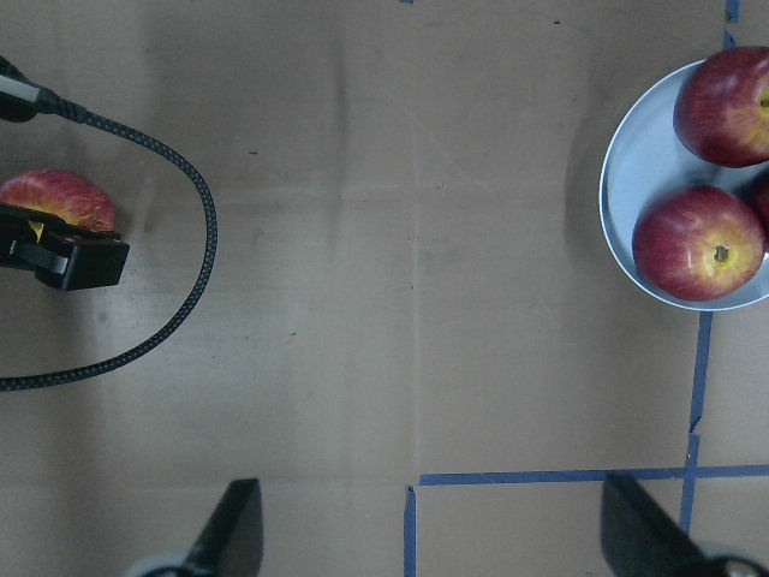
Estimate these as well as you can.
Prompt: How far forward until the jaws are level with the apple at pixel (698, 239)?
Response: Around 21.5 cm forward.

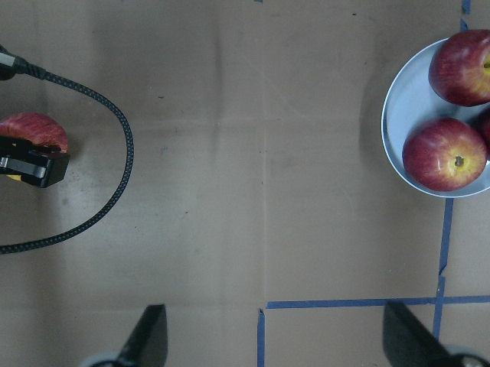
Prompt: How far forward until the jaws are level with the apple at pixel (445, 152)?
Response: Around 21.5 cm forward.

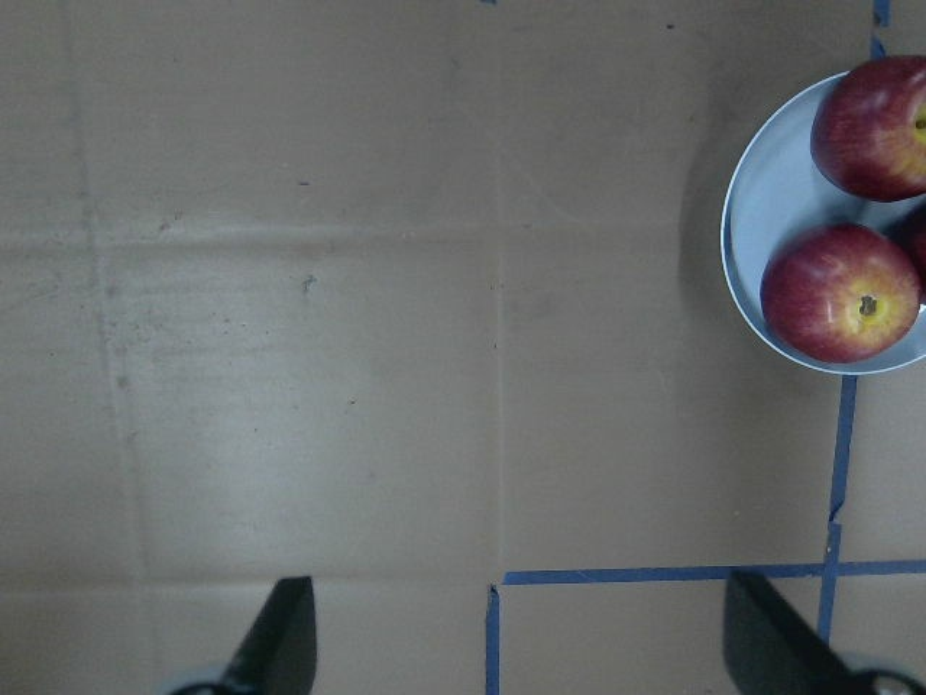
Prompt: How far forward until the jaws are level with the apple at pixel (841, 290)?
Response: Around 21.4 cm forward.

